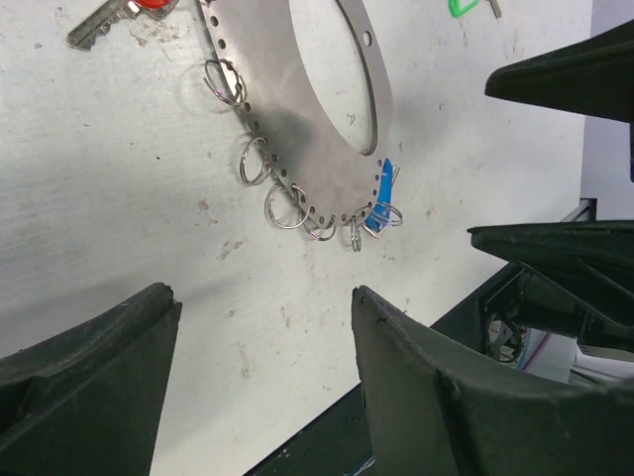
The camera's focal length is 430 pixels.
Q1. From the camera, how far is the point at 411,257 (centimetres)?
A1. 33.5 centimetres

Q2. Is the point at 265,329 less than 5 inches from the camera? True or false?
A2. false

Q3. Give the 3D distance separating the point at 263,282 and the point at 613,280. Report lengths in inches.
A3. 6.1 inches

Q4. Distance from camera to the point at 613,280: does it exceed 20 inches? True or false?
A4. false

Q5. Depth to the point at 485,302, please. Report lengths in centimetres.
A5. 44.1 centimetres

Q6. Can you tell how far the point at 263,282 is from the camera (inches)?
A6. 8.9 inches

